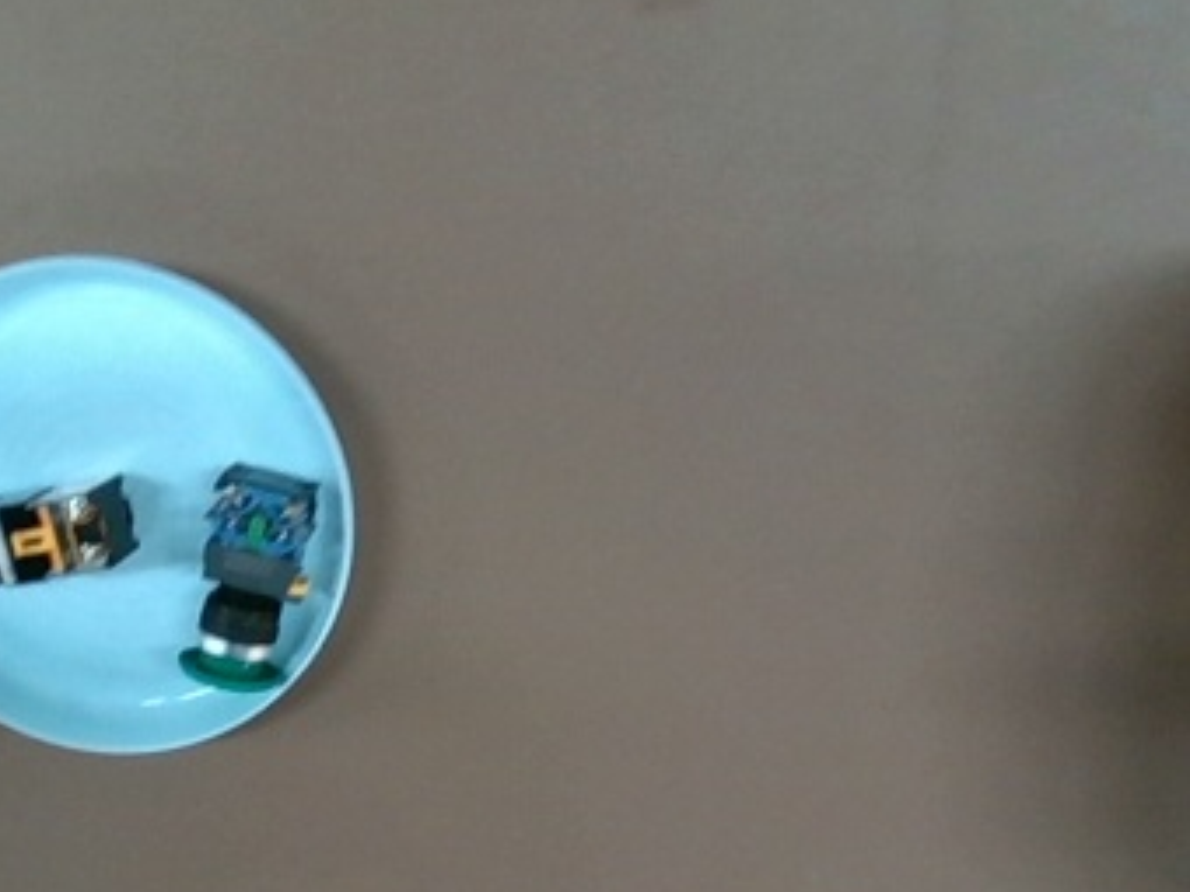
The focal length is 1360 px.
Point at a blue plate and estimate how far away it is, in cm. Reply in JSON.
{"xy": [61, 372], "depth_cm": 49.4}
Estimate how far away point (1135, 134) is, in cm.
45.4
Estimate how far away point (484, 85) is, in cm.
45.9
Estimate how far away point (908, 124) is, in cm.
45.6
